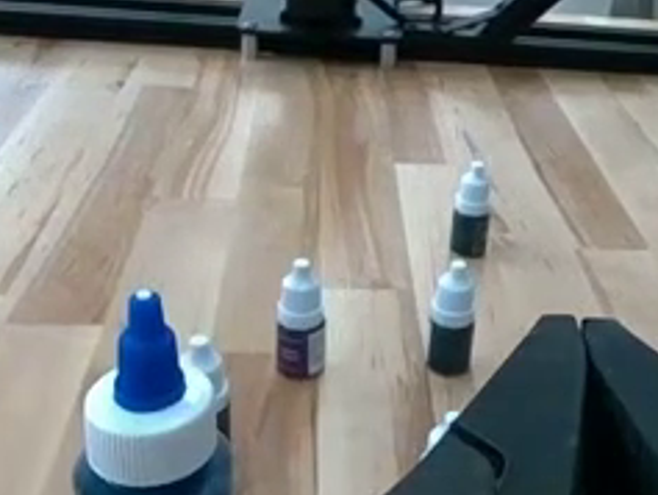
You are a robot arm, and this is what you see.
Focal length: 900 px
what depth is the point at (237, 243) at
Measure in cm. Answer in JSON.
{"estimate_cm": 46.4}
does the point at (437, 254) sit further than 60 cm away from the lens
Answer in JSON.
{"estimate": false}
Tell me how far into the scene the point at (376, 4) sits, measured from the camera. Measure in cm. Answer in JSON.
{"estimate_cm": 73.1}
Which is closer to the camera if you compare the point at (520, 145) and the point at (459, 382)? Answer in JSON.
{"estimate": "point at (459, 382)"}
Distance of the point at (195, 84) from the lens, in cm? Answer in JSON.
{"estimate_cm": 65.3}
